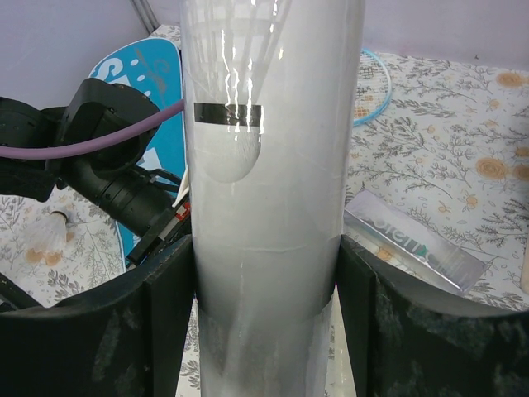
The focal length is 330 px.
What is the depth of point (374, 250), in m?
0.43
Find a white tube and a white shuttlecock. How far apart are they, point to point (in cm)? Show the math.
White tube: at (270, 65), depth ≈ 9.1 cm
White shuttlecock: at (45, 237), depth ≈ 55.0 cm
Offset in the image plane ≈ 39.6 cm
Depth offset = 55.0 − 9.1 = 45.9 cm
Straight-line distance = √(offset in the image plane² + depth offset²) = √(39.6² + 45.9²) = 60.6 cm
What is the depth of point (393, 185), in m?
0.48
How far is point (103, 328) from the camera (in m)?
0.06
